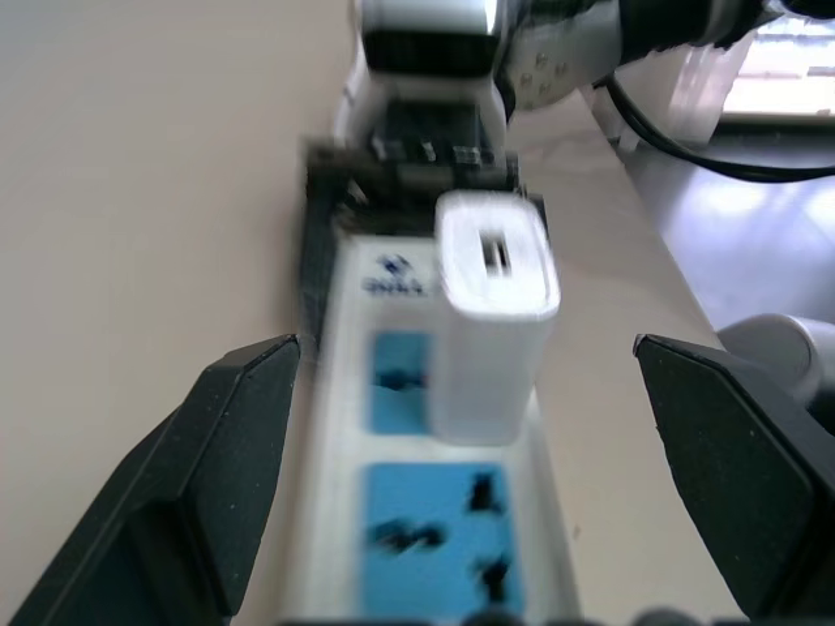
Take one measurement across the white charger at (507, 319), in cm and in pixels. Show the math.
True span ~ 2.4 cm
Edge pixels: (438, 316), (552, 321)
Span in the image = sqrt((552 - 438)**2 + (321 - 316)**2) = 114 px
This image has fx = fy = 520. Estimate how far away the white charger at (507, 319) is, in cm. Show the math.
Distance = focal length * true span / span in the image = 520 * 2.4 / 114 = 10.9 cm
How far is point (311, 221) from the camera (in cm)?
19.0
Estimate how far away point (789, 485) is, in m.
0.06
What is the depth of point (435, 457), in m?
0.13
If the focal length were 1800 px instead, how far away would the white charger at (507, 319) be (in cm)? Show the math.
Distance = focal length * true span / span in the image = 1800 * 2.4 / 114 = 37.9 cm
